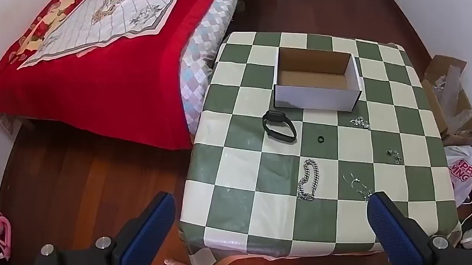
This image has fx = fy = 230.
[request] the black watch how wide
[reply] roughly 7.4 centimetres
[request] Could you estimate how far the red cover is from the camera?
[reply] roughly 55.7 centimetres
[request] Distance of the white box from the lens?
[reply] roughly 55.4 centimetres
